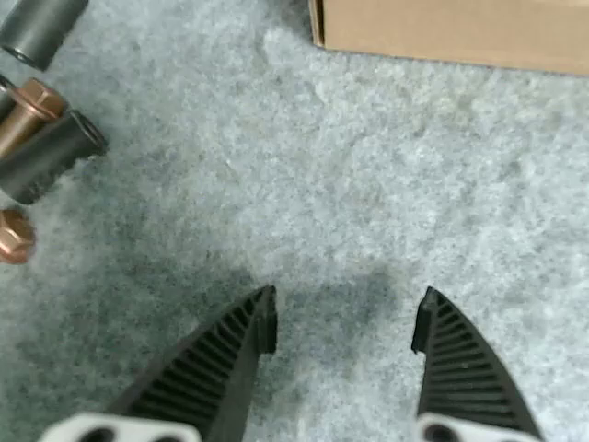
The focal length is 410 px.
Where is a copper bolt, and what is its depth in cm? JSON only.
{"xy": [17, 234], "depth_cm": 13.4}
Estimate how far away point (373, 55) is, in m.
0.15
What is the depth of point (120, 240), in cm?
14.1
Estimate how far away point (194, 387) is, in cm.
8.5
